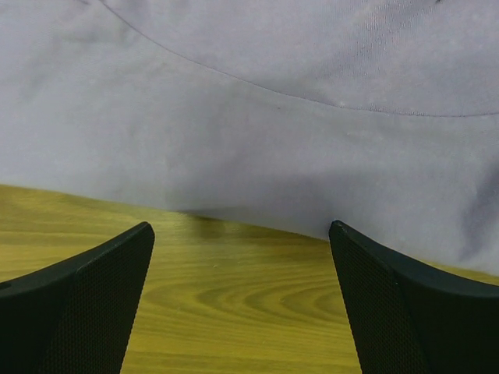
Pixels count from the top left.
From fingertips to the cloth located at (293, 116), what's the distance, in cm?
6.0 cm.

